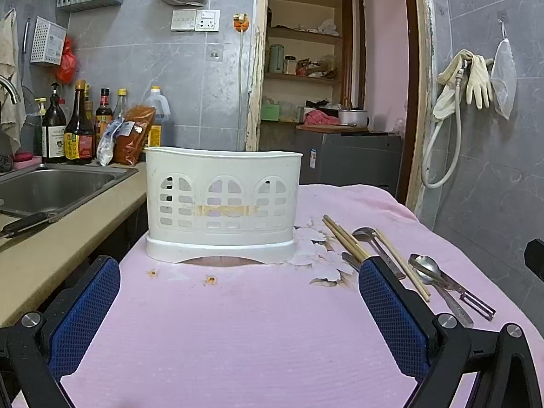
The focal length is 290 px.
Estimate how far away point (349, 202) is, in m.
0.58
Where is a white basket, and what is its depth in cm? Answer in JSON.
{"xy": [210, 201], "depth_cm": 30.8}
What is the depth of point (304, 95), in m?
2.24
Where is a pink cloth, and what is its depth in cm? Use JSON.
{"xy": [249, 365], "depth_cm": 17.3}
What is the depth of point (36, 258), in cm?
26.7
